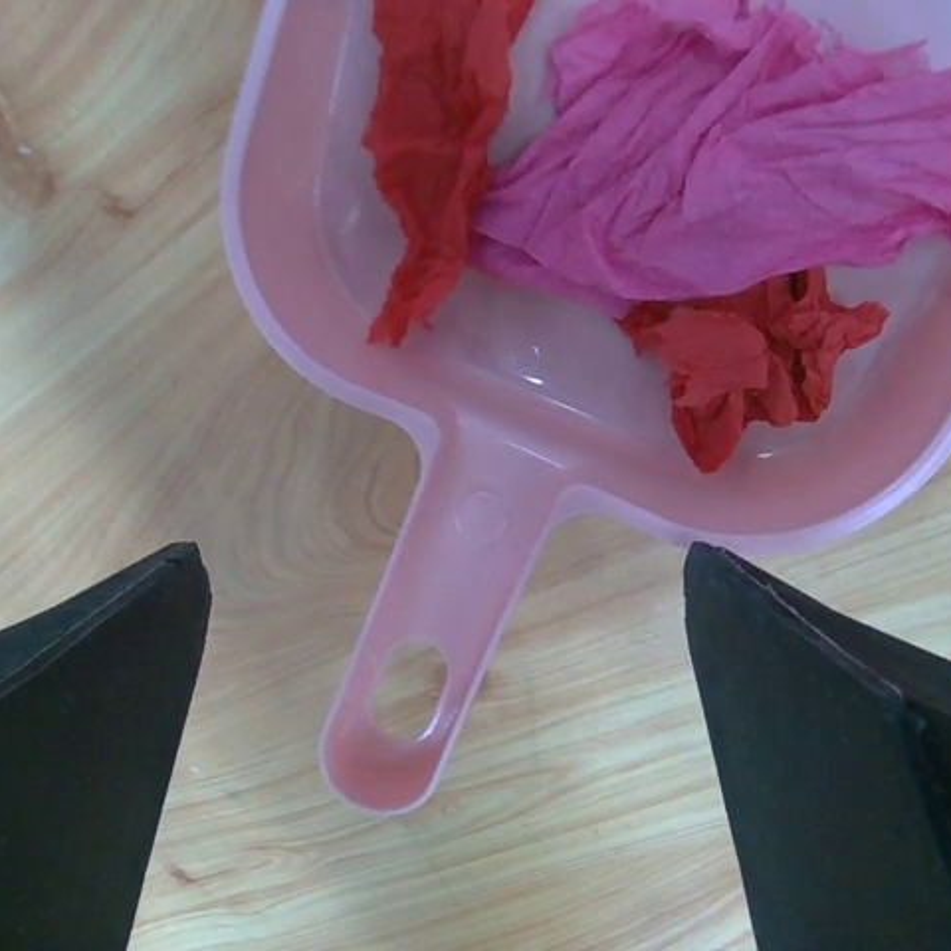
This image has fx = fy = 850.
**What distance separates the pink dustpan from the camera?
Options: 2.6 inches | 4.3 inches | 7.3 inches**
7.3 inches

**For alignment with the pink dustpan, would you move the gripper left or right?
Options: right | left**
right

